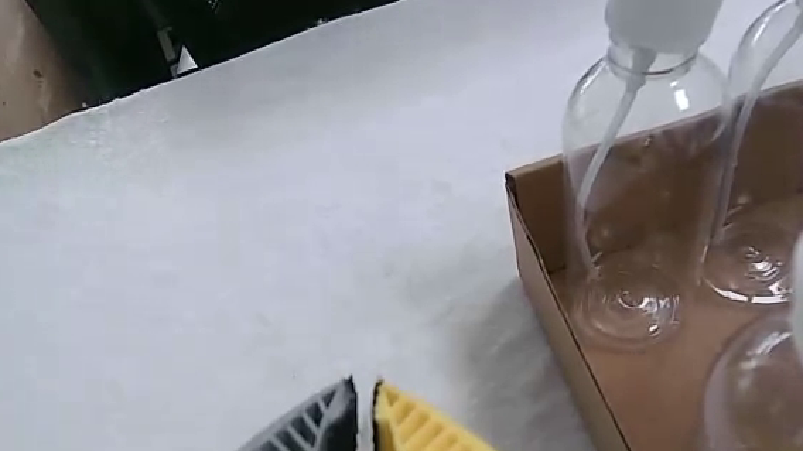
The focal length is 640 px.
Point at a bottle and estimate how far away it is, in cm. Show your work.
Position in the image: (642, 171)
Edge pixels: (564, 144), (721, 150)
Size in pixels = √((721 - 564)² + (150 - 144)²) = 157 px
True size ≈ 4.3 cm
Depth = focal length · true size / size in pixels = 640 · 4.3 / 157 = 17.5 cm
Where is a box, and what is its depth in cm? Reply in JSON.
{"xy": [639, 400], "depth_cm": 20.3}
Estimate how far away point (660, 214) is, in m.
0.193
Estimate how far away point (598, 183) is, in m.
0.183
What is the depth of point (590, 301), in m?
0.225
